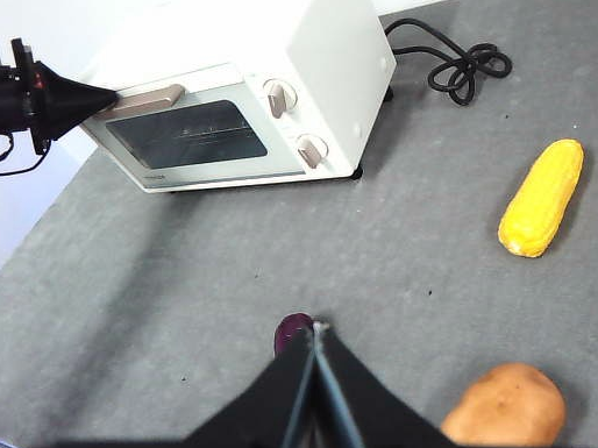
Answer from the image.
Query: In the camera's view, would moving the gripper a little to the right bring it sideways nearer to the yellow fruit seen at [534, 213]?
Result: Yes.
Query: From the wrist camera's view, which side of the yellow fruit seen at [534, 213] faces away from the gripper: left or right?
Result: Right.
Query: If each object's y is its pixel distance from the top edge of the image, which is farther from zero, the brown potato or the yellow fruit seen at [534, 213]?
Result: The brown potato.
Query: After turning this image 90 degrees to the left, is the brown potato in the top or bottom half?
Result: Top.
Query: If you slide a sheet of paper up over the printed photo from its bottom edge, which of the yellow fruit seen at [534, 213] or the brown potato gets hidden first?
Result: The brown potato.
